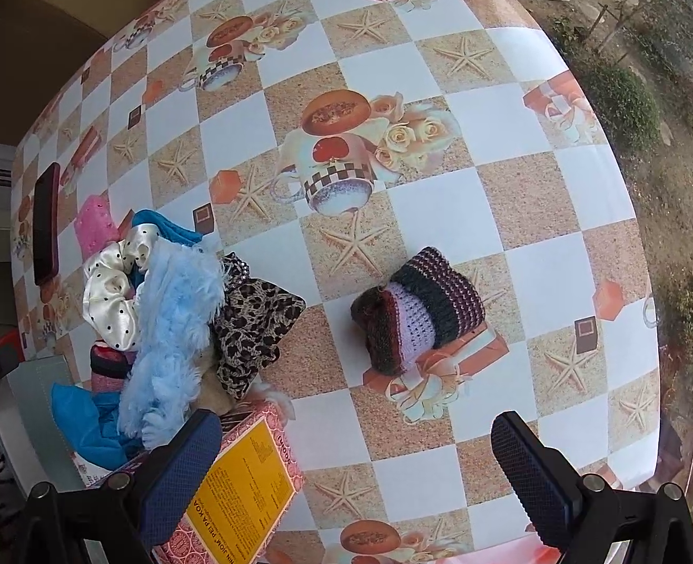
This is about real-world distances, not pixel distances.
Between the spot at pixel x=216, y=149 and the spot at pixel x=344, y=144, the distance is 11.2 cm.
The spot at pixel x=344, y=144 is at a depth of 22.6 cm.
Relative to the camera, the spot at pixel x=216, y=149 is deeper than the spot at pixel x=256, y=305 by 4.3 cm.
